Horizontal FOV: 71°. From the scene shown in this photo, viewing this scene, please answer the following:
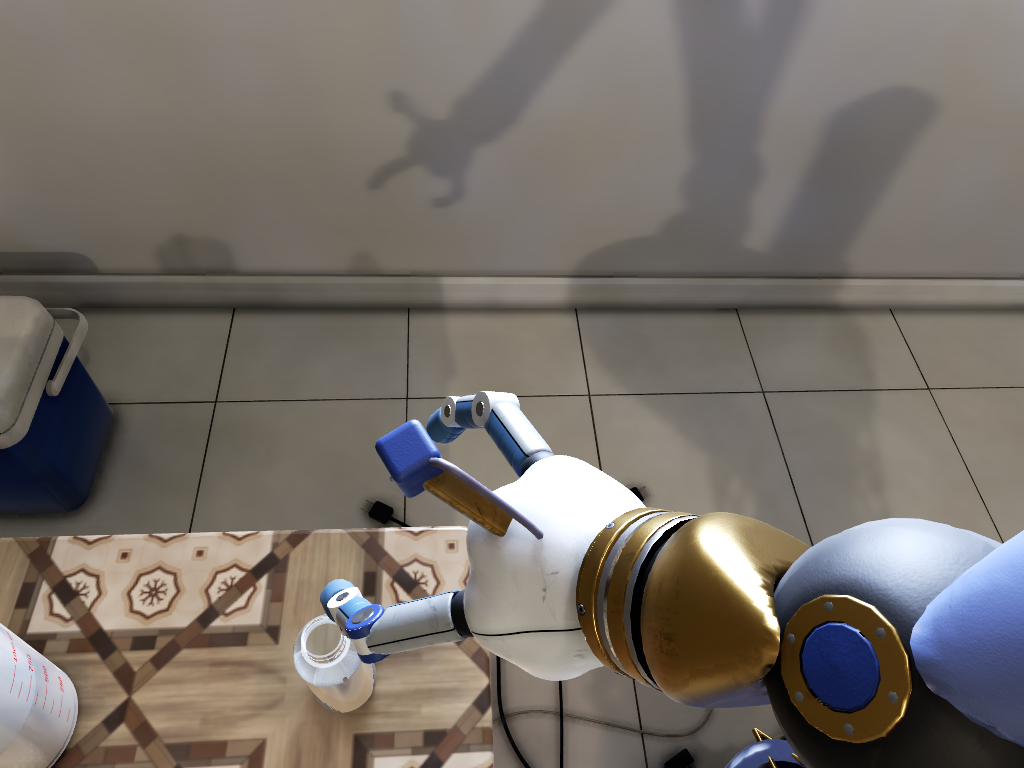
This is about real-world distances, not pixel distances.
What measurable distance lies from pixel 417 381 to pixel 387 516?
331 millimetres

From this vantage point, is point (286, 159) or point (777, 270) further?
point (777, 270)

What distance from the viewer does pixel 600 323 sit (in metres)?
1.703

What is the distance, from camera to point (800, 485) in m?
1.487

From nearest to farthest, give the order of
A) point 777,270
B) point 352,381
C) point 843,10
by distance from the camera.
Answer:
point 843,10, point 352,381, point 777,270

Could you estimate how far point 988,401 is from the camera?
1648 mm

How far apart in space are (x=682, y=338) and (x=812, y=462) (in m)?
0.401

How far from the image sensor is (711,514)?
0.742ft

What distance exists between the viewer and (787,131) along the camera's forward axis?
4.452 feet

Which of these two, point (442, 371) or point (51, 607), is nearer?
point (51, 607)

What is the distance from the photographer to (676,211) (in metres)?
1.507

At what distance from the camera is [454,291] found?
165.0 cm

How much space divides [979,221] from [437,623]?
173.8cm

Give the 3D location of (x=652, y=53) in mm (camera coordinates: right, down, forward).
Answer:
(238, -561, 1211)

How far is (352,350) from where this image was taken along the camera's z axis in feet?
5.273

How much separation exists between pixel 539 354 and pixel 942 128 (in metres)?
0.913

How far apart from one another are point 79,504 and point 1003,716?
1.520 metres

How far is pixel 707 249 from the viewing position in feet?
5.266

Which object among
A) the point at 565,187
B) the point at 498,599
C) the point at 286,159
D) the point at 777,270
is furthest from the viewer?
the point at 777,270

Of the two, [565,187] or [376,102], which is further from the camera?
[565,187]

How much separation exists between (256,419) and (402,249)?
47.4 centimetres

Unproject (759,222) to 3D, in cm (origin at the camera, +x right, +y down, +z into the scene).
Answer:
(53.6, -35.0, 154.6)

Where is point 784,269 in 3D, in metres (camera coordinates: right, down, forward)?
(0.639, -0.268, 1.674)
